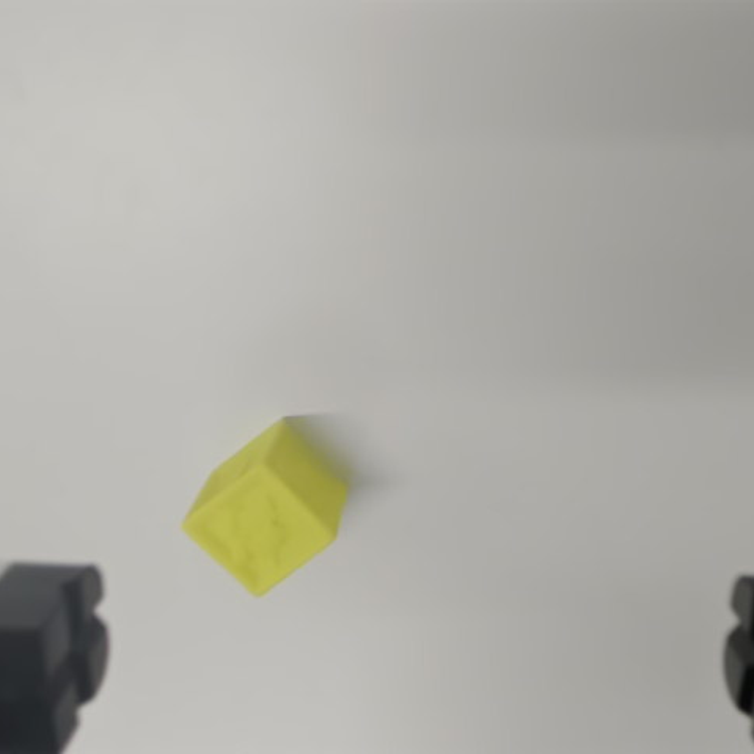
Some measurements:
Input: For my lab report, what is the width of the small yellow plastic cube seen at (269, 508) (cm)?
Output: Around 8.2 centimetres
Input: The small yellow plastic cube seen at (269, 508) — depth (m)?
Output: Around 0.383 metres
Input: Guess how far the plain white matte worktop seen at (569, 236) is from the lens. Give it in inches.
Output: Around 15.1 inches
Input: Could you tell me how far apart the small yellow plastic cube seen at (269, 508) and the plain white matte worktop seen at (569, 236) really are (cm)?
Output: Around 19.5 centimetres
